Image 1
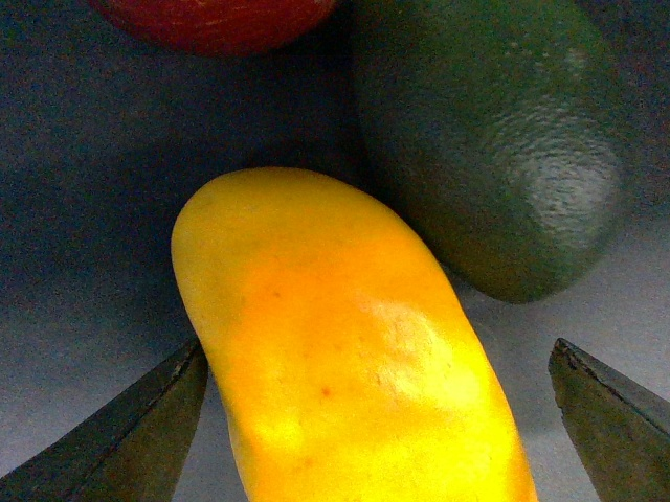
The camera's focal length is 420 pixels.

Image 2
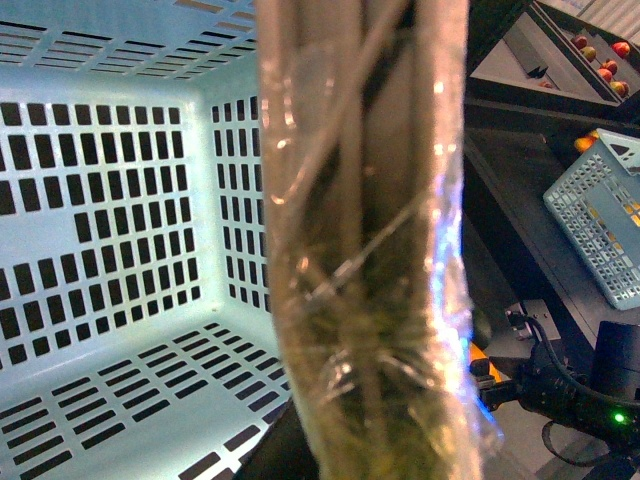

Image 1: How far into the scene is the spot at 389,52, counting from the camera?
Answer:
~8.8 cm
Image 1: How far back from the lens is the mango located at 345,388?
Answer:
~7.5 cm
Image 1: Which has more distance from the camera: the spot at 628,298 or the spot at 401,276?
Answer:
The spot at 628,298
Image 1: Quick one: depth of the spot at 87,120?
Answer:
~12.6 cm
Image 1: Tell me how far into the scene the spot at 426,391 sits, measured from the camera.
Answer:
~7.6 cm
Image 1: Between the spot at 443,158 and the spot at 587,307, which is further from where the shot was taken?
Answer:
The spot at 587,307
